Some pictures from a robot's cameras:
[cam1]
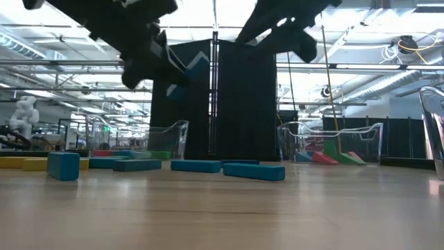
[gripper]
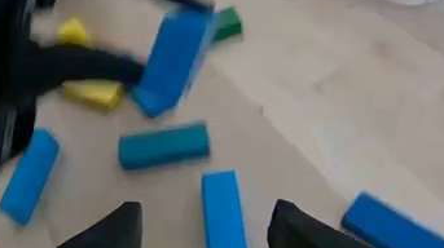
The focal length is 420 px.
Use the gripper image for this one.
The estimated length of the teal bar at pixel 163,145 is 2.9 inches.
